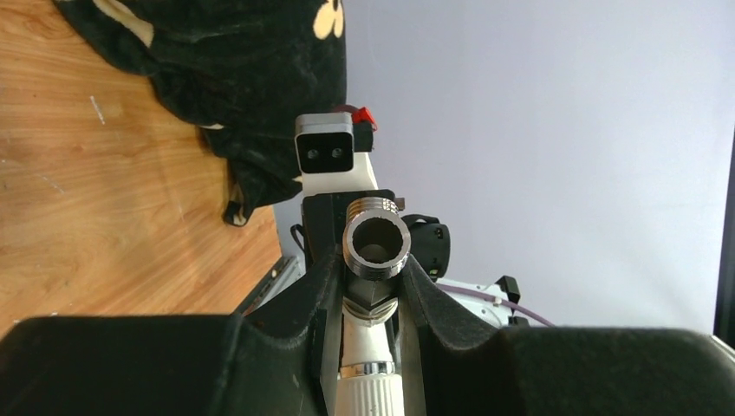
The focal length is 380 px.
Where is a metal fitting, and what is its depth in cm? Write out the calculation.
Location: (376, 237)
Opposite edges: (343, 238), (410, 238)
Size in the image = 410 − 343 = 67 px
Physical size ≈ 2.2 cm
Distance = focal length × physical size ÷ size in the image = 380 × 2.2 ÷ 67 = 12.5 cm
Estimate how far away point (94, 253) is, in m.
0.331
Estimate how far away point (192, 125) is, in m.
0.504
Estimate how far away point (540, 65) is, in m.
0.715
